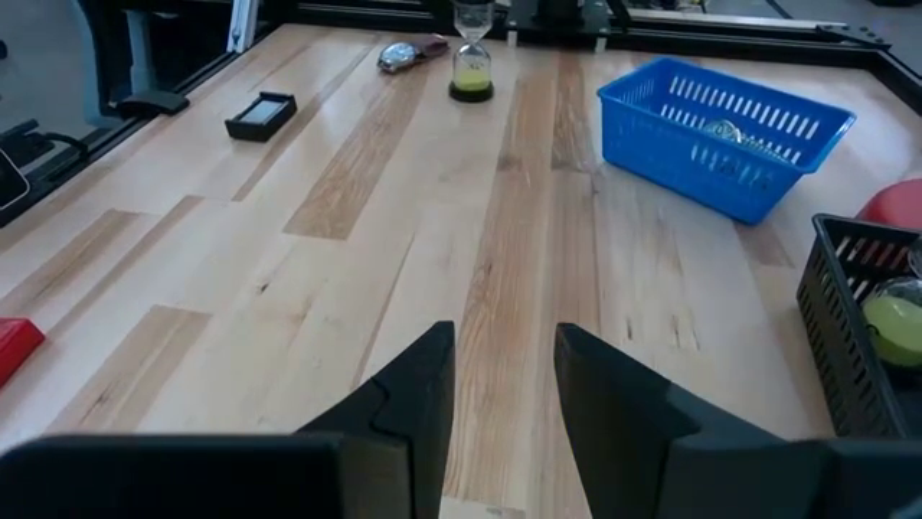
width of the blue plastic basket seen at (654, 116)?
5.5 in
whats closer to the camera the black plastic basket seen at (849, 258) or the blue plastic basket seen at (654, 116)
The black plastic basket
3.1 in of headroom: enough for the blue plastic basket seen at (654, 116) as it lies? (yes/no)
Yes
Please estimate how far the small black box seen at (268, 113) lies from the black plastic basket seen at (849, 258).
17.2 in
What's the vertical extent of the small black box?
0.6 in
